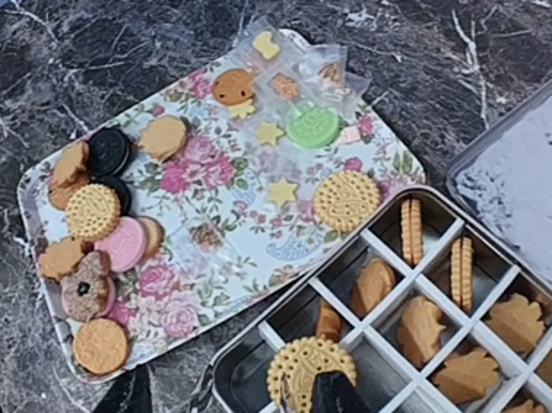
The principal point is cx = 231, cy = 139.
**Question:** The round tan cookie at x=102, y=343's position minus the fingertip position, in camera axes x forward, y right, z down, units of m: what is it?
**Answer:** [0.240, -0.092, 0.095]

